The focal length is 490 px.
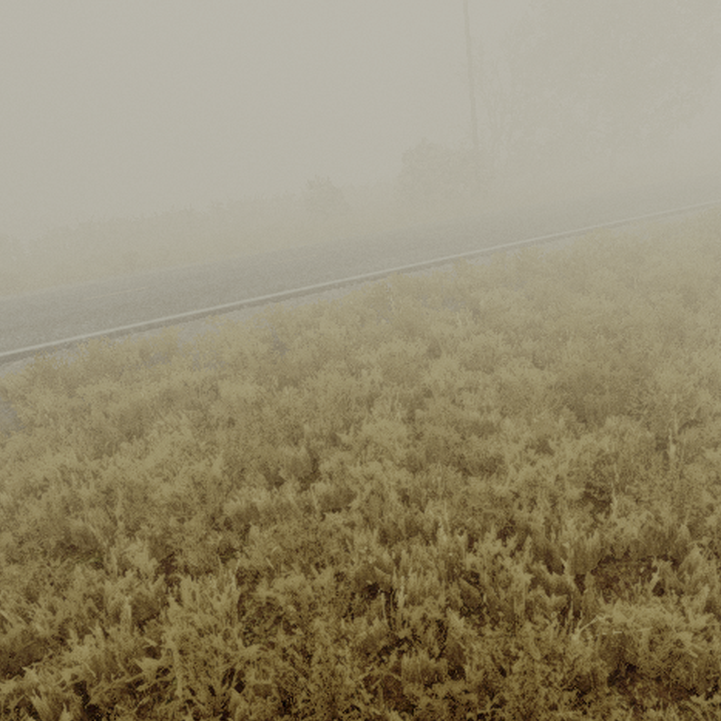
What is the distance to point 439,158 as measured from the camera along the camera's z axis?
27057 mm

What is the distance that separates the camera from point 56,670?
9.90ft

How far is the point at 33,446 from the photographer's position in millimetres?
5703

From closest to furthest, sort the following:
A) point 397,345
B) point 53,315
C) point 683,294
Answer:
point 397,345
point 683,294
point 53,315

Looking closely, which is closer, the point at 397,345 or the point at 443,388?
the point at 443,388

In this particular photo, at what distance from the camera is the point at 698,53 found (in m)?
27.5

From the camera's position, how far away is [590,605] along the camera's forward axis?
2.89 meters

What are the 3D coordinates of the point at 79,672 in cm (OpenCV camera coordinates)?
(-165, 185, 299)

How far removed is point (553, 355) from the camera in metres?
6.66

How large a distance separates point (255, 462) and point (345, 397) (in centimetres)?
161

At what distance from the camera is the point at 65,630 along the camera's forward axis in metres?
3.58

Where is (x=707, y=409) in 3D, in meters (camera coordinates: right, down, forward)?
(3.51, 0.50, 4.75)

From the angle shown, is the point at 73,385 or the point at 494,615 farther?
the point at 73,385

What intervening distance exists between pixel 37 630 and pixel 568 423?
4710mm

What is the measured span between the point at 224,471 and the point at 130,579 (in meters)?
1.49

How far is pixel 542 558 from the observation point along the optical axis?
3445 mm

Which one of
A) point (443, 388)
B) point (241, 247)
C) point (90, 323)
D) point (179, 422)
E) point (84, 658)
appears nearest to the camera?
point (84, 658)

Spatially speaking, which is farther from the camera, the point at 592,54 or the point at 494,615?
the point at 592,54

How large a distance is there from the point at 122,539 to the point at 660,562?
4.12 m

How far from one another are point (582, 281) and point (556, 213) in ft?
31.7

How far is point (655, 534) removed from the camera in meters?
3.43
